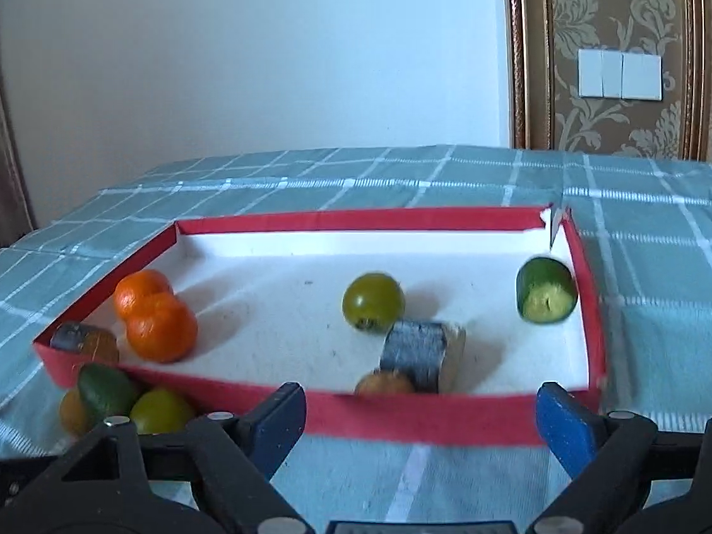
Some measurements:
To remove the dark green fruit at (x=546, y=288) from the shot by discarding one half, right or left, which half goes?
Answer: Right.
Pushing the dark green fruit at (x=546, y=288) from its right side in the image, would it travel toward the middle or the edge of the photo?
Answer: The middle.
